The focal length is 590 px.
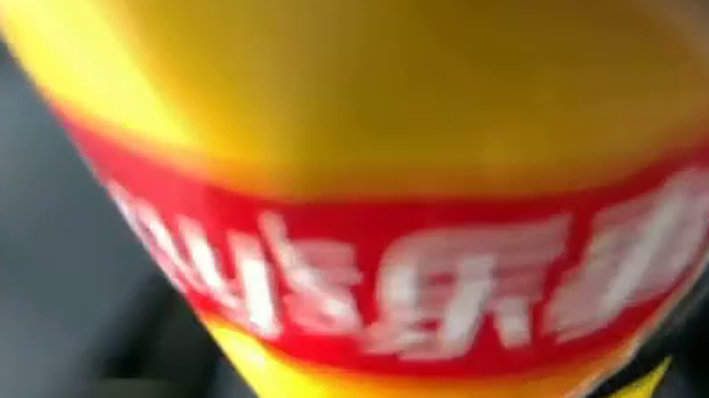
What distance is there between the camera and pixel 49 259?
27.7 cm

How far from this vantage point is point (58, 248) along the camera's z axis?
0.281 metres

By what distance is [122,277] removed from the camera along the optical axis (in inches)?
10.28

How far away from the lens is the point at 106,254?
0.893ft

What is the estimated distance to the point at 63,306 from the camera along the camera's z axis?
25.7cm

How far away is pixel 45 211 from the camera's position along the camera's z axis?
0.980 ft

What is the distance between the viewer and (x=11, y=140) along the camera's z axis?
13.44 inches

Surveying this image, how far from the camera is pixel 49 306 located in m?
0.259

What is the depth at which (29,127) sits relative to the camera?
1.135ft
